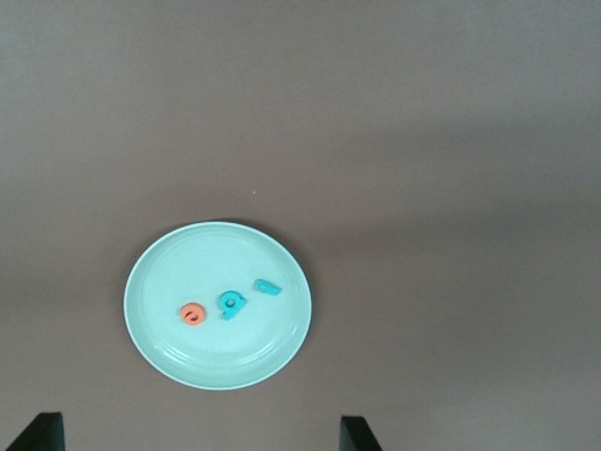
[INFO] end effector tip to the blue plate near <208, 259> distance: 34.7 centimeters
